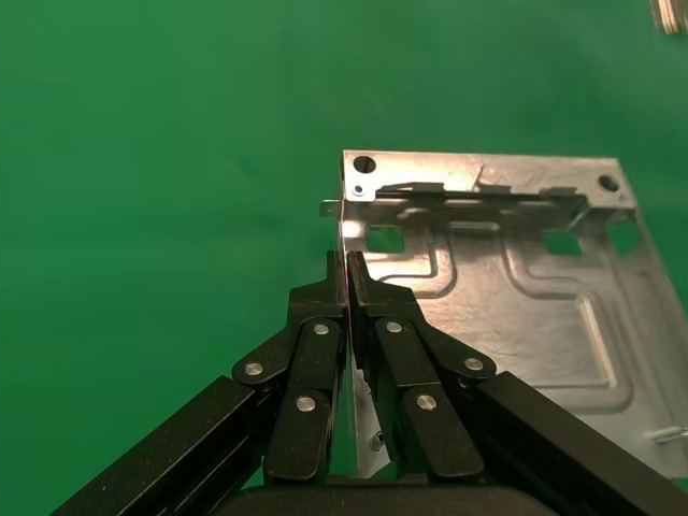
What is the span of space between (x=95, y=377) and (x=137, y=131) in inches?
4.58

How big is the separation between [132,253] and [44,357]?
56mm

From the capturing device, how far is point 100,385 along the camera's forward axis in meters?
0.191

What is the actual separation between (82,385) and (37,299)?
4.3 centimetres

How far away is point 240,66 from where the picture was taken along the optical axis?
239 millimetres

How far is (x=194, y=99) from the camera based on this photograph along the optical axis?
0.231 metres

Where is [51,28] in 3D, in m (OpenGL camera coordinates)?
(-0.149, 0.117, -0.230)

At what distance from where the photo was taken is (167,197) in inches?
8.50

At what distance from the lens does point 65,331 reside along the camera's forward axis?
7.65 inches

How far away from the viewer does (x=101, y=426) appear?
7.33 inches

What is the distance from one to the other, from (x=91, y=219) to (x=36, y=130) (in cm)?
5.4

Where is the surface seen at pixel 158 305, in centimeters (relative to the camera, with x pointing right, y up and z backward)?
(-8.2, -2.1, -20.3)

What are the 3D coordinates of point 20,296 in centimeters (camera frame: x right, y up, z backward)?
(-14.0, -1.7, -19.5)

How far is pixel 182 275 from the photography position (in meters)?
0.208

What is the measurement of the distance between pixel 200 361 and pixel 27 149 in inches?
5.11

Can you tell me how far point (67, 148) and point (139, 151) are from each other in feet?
0.109

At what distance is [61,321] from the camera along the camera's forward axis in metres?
0.195

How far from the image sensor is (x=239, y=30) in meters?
0.246
